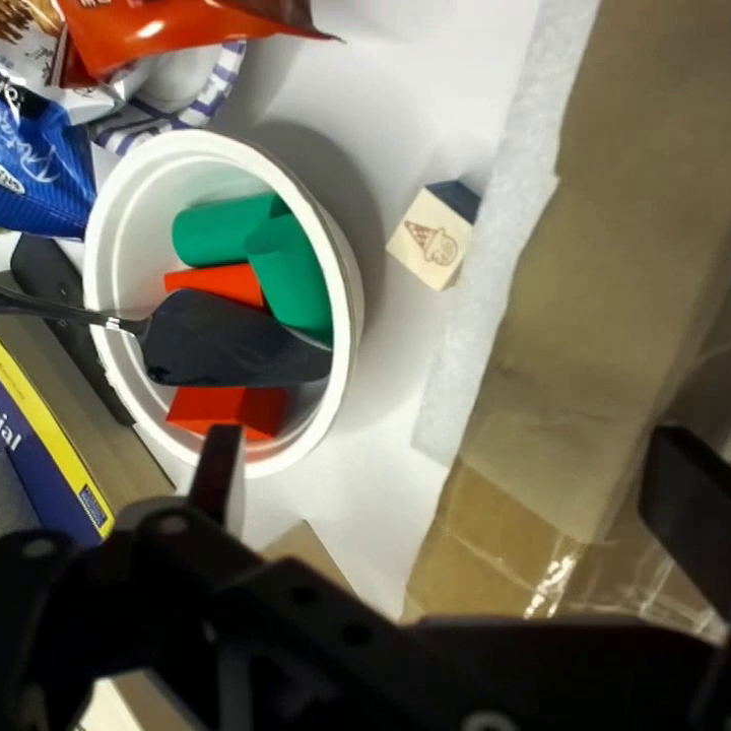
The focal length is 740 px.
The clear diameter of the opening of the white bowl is 143 millimetres.
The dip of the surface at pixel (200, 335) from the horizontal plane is 29 deg.
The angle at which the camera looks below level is 55 deg.
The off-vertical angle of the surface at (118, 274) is 34 deg.
